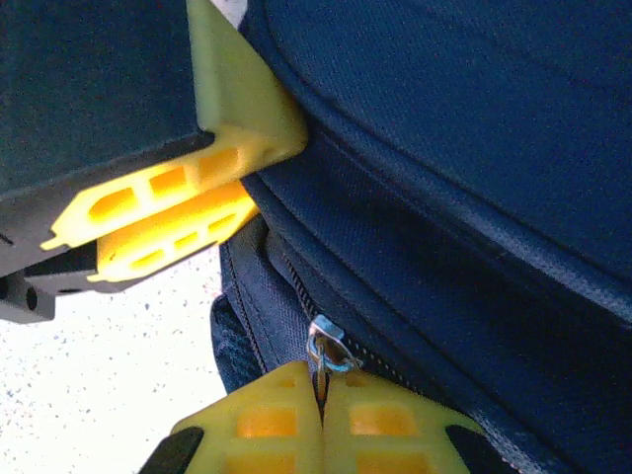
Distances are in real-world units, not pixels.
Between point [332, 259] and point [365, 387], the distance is 0.027 m.
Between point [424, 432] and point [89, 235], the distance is 0.070 m.
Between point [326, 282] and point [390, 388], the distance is 0.026 m.
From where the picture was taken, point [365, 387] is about 0.076 m away.
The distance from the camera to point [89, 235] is 0.074 m.
